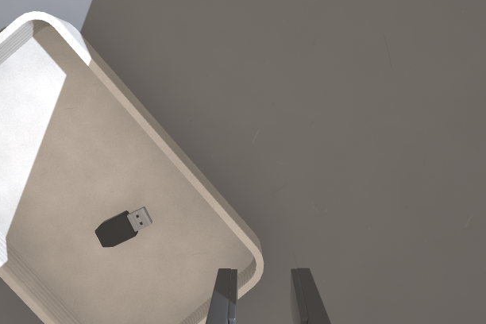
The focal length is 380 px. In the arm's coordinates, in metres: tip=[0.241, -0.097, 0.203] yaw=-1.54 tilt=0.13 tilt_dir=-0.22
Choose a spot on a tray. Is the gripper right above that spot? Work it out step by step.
Tray: at (80, 176)
Spot straight below the gripper: (249, 192)
Gap right in the picture ≈ -0.112 m
Gap up in the picture ≈ 0.013 m
Picture right, in the arm's axes = (cos(yaw), sin(yaw)) = (cos(-1.54), sin(-1.54)) = (0.031, -1.000)
Picture up, in the arm's axes = (-sin(yaw), cos(yaw)) = (1.000, 0.031)
Move = gap right × picture right + gap up × picture up = -0.112 × (0.031, -1.000) + 0.013 × (1.000, 0.031) = (0.010, 0.112) m
New position = tip + move = (0.241, -0.097) + (0.010, 0.112) = (0.251, 0.015) m
Distance to move = √(0.010² + 0.112²) = 0.112 m
Lined up (within 0.02 m)? 0.112 ≥ 0.02, so no
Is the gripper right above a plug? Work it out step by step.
Plug: at (122, 227)
Spot straight below the gripper: (249, 192)
Gap right in the picture ≈ -0.083 m
Gap up in the picture ≈ -0.018 m
Picture right, in the arm's axes = (cos(yaw), sin(yaw)) = (cos(-1.54), sin(-1.54)) = (0.031, -1.000)
Picture up, in the arm's axes = (-sin(yaw), cos(yaw)) = (1.000, 0.031)
Move = gap right × picture right + gap up × picture up = -0.083 × (0.031, -1.000) + (-0.018) × (1.000, 0.031) = (-0.021, 0.082) m
New position = tip + move = (0.241, -0.097) + (-0.021, 0.082) = (0.220, -0.015) m
Distance to move = √((-0.021)² + 0.082²) = 0.085 m
Lined up (within 0.02 m)? 0.085 ≥ 0.02, so no
